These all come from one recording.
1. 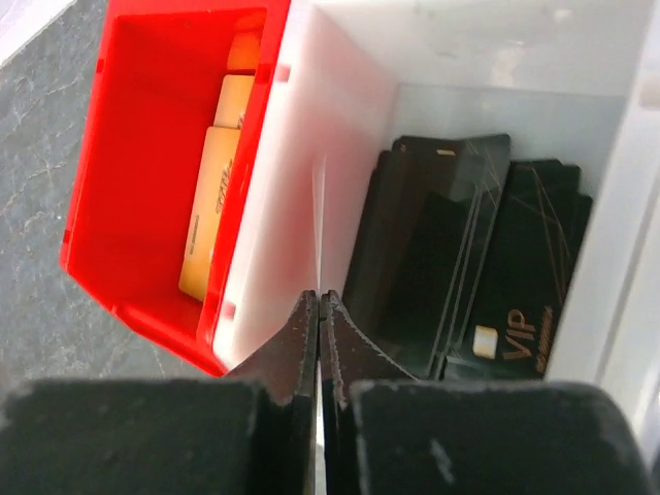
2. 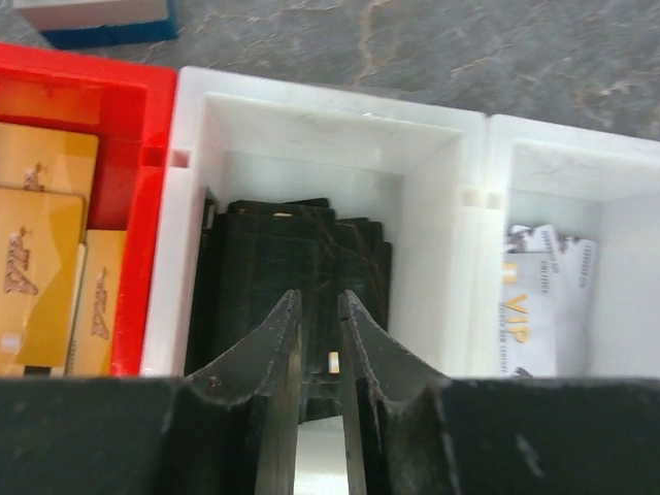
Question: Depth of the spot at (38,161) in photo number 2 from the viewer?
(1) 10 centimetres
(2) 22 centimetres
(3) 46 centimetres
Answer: 2

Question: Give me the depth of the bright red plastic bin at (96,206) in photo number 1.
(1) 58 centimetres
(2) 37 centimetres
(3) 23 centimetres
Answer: 3

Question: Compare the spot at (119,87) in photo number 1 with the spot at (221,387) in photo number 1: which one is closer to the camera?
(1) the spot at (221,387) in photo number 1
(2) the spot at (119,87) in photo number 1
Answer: 1

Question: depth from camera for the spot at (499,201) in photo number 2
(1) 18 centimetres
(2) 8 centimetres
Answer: 1

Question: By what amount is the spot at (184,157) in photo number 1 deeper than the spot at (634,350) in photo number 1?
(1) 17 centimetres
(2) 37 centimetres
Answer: 1

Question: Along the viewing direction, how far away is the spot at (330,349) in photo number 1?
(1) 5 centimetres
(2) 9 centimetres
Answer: 2

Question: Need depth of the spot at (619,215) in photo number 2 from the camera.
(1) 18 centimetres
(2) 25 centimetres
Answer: 2

